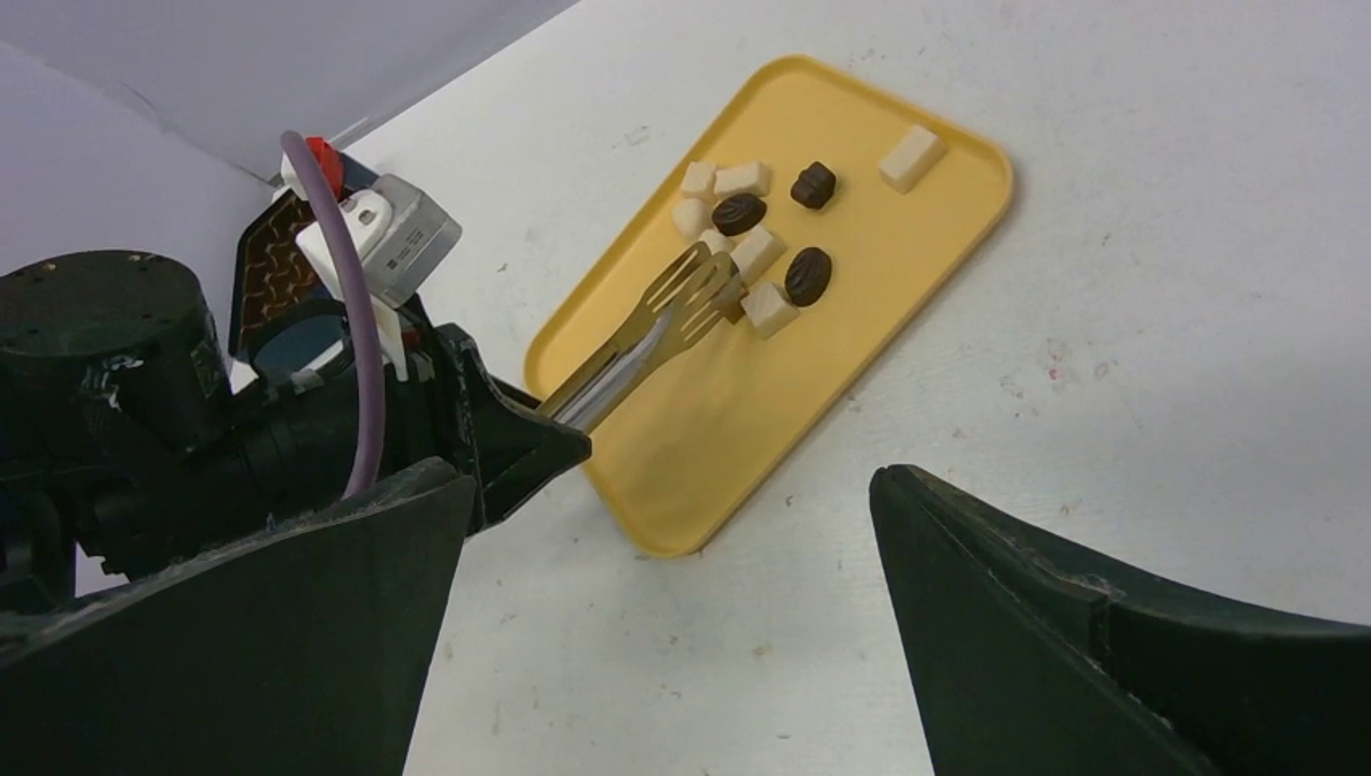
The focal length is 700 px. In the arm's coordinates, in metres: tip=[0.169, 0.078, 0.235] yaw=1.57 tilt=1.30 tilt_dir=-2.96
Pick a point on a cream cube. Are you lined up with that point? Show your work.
Cream cube: pixel (920, 149)
Where the gripper would land if it went straight down: (934, 576)
Error right in the picture ≈ 0.026 m
Error up in the picture ≈ 0.234 m
Picture right, in the arm's axes = (cos(yaw), sin(yaw)) = (cos(1.57), sin(1.57)) = (0.001, 1.000)
Picture up, in the arm's axes = (-sin(yaw), cos(yaw)) = (-1.000, 0.001)
Move = error right × picture right + error up × picture up = 0.026 × (0.001, 1.000) + 0.234 × (-1.000, 0.001) = (-0.234, 0.026) m
New position = tip + move = (0.169, 0.078) + (-0.234, 0.026) = (-0.065, 0.104) m
Length of the move = √((-0.234)² + 0.026²) = 0.235 m
Lined up (within 0.02 m)? 0.235 ≥ 0.02, so no
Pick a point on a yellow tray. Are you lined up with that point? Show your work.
Yellow tray: pixel (712, 421)
Where the gripper would land if it went straight down: (934, 576)
Error right in the picture ≈ -0.122 m
Error up in the picture ≈ 0.101 m
Picture right, in the arm's axes = (cos(yaw), sin(yaw)) = (cos(1.57), sin(1.57)) = (0.001, 1.000)
Picture up, in the arm's axes = (-sin(yaw), cos(yaw)) = (-1.000, 0.001)
Move = error right × picture right + error up × picture up = -0.122 × (0.001, 1.000) + 0.101 × (-1.000, 0.001) = (-0.101, -0.122) m
New position = tip + move = (0.169, 0.078) + (-0.101, -0.122) = (0.068, -0.044) m
Length of the move = √((-0.101)² + (-0.122)²) = 0.158 m
Lined up (within 0.02 m)? 0.158 ≥ 0.02, so no
